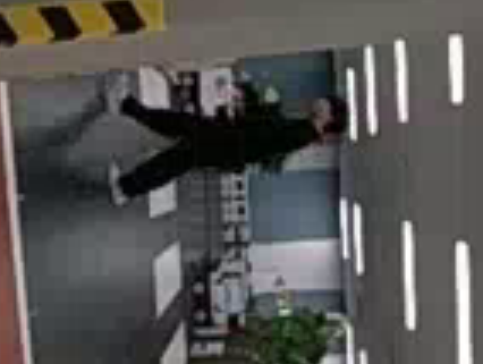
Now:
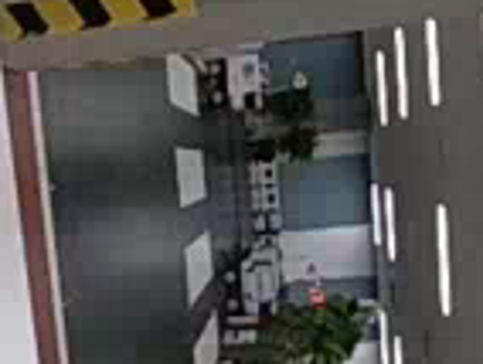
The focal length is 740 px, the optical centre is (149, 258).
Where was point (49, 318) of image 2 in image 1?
[15, 328]
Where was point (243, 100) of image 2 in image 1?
[214, 112]
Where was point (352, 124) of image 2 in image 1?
[322, 138]
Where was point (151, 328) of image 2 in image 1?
[118, 340]
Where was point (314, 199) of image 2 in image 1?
[284, 212]
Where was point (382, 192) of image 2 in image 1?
[350, 206]
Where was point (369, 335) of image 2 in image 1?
[335, 348]
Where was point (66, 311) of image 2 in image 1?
[32, 321]
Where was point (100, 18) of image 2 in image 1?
[70, 31]
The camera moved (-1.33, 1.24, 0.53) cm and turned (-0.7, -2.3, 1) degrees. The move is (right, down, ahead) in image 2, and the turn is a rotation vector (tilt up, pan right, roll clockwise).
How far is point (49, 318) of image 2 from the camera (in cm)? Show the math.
Same point in image 1: (15, 328)
Lens distortion: small
With the camera's turn undone = (15, 328) rotated by (0.7, 2.3, -1) degrees = (47, 321)
Shift in y = 321 - 318 = 3 px, too small to triangulate
Depth: about 321.6 cm
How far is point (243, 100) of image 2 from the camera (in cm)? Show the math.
Same point in image 1: (214, 112)
Lens distortion: small
With the camera's turn undone = (214, 112) rotated by (0.7, 2.3, -1) degrees = (242, 101)
Shift in x = 242 - 243 = -1 px, too small to triangulate
Depth: about 902.5 cm
